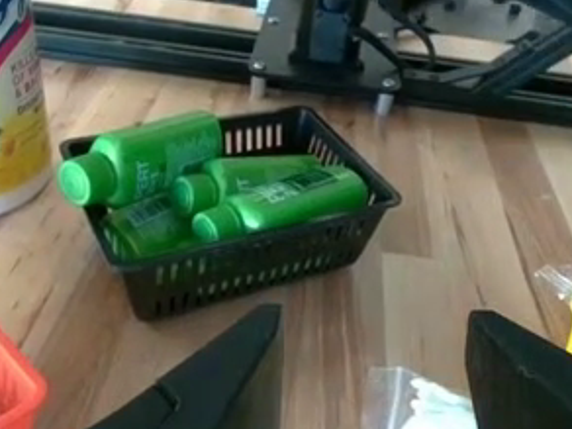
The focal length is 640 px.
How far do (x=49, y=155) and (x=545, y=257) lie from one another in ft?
1.051

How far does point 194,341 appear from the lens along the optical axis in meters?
0.317

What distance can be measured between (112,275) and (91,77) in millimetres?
245

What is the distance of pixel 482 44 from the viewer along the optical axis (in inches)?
25.87

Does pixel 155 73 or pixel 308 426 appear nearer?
pixel 308 426

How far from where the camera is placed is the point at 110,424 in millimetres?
67

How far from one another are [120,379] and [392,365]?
0.132 metres

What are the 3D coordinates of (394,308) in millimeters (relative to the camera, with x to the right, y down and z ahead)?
(61, 52, 348)

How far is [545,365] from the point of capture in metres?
0.080

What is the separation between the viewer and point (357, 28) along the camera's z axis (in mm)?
532

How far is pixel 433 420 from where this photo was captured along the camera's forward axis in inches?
10.52

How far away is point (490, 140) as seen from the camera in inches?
20.28

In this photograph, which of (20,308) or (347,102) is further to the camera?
(347,102)

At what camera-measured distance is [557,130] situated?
54.0cm

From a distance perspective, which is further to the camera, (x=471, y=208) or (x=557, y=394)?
(x=471, y=208)

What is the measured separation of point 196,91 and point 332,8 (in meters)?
0.129

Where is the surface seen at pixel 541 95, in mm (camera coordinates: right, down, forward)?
(225, -105, 549)
